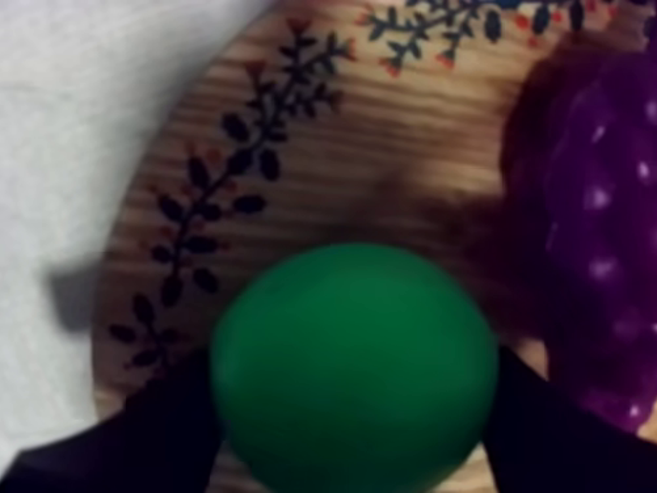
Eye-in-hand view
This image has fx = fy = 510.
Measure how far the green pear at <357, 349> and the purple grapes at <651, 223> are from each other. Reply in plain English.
Between the green pear at <357, 349> and the purple grapes at <651, 223>, the distance is 6.4 centimeters.
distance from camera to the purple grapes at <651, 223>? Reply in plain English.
Relative to the camera, the purple grapes at <651, 223> sits at a depth of 8.7 centimeters.
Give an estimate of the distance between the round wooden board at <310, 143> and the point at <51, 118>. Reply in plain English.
Between the round wooden board at <310, 143> and the point at <51, 118>, the distance is 6.8 centimeters.
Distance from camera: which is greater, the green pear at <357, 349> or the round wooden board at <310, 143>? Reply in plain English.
Seen from the camera, of the green pear at <357, 349> and the round wooden board at <310, 143> the further one is the round wooden board.
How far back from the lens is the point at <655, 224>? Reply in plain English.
The distance from the camera to the point at <655, 224> is 8.7 centimeters.
